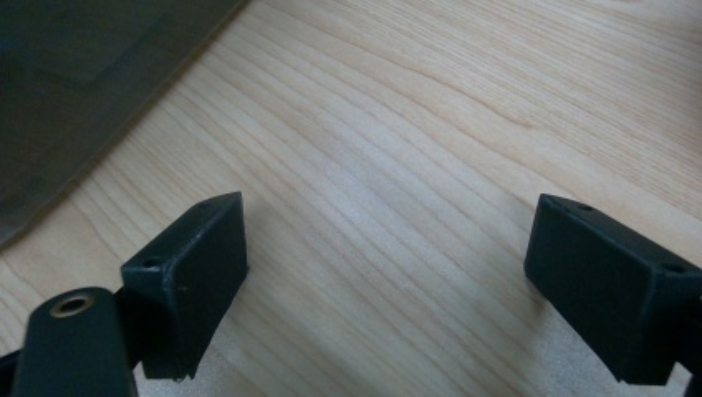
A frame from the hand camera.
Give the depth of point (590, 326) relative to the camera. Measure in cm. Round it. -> about 7 cm
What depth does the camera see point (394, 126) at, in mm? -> about 125 mm
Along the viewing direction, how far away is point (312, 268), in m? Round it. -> about 0.10 m
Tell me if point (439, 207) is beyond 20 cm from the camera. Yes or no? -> no
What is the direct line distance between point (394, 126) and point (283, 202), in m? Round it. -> about 0.05 m
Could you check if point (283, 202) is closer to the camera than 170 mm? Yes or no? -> yes
